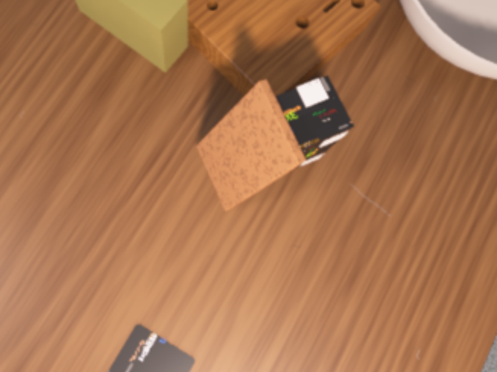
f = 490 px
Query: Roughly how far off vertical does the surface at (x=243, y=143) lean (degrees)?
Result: 23 degrees.
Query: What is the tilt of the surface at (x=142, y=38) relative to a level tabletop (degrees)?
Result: 90 degrees.
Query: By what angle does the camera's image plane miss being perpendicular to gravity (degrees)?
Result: 13 degrees.
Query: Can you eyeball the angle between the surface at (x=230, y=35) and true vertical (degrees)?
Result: 90 degrees.
